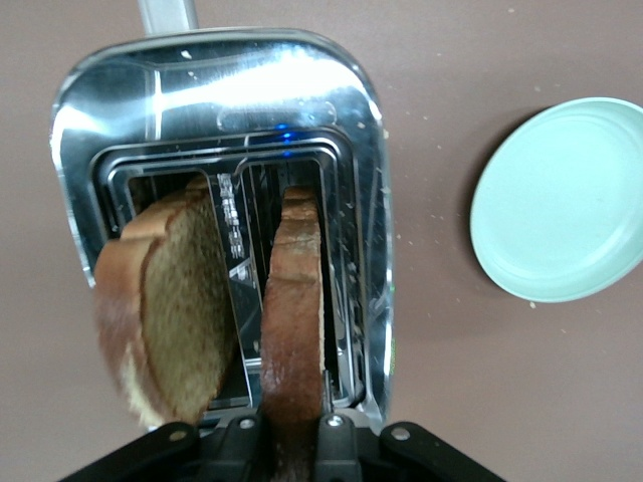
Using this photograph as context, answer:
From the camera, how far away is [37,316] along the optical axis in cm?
39.0

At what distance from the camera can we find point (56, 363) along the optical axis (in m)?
0.410

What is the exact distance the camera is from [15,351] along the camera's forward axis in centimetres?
40.2

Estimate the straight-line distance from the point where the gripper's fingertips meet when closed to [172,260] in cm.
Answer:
8.2

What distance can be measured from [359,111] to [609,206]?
34.9 cm

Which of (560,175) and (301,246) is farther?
(560,175)

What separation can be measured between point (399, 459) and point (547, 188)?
1.176 feet

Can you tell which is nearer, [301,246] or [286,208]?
[301,246]

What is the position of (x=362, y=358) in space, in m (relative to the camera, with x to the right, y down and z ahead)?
(0.021, 0.064, 0.218)

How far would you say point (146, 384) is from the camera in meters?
0.156

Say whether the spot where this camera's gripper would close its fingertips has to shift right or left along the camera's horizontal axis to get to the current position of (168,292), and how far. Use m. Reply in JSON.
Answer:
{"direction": "left", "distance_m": 0.059}

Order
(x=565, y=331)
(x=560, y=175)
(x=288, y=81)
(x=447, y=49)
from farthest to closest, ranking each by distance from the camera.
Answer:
1. (x=565, y=331)
2. (x=560, y=175)
3. (x=447, y=49)
4. (x=288, y=81)

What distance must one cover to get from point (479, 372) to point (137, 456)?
437mm

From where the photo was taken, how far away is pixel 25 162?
33.9 cm

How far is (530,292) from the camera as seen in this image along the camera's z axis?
1.337 ft

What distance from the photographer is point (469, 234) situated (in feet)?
1.297

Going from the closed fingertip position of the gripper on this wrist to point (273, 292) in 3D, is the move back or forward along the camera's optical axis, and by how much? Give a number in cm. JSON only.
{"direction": "back", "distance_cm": 3.1}

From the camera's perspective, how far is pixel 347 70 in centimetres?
16.5

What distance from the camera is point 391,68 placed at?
0.337 metres

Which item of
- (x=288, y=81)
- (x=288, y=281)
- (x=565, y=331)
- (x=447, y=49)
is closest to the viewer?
(x=288, y=281)

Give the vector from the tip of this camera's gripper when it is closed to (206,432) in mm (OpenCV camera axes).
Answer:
(-58, 46, 59)

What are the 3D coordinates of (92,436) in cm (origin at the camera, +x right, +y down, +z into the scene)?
(-26.8, 22.1, 44.6)

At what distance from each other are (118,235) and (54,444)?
0.413 metres

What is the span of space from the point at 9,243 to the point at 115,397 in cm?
19.4

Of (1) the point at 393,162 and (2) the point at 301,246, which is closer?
(2) the point at 301,246

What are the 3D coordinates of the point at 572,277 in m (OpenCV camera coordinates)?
(0.262, 0.034, 0.410)

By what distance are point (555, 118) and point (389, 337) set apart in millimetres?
270
